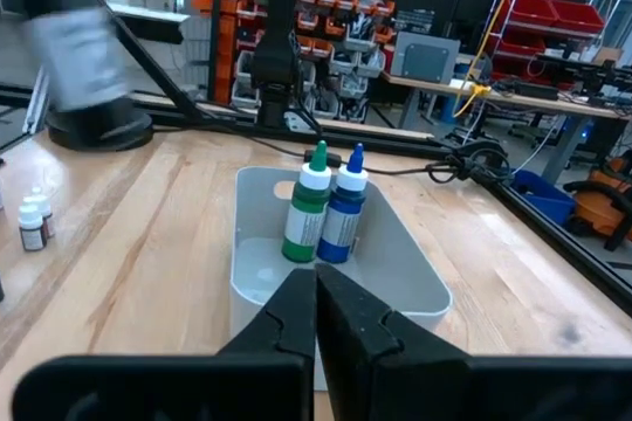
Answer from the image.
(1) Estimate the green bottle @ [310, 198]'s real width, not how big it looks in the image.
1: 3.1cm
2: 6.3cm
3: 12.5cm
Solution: 1
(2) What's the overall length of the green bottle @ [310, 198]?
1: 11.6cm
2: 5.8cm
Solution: 1
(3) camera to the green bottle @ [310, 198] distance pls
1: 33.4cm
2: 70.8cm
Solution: 1
